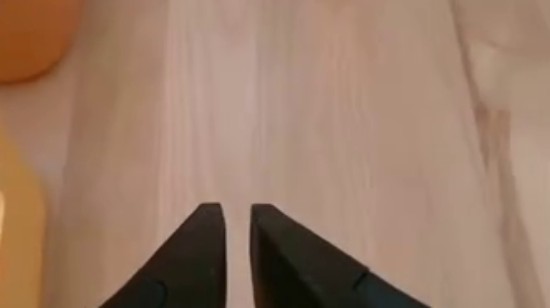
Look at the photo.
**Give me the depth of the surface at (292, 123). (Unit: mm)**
The depth is 247mm.

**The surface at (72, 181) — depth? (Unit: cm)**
Its depth is about 24.2cm.

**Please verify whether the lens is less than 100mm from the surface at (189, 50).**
no

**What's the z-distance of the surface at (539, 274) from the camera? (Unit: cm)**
Maybe 21.5cm.

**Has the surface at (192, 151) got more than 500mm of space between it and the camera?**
no

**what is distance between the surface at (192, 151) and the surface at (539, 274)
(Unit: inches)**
roughly 5.7in

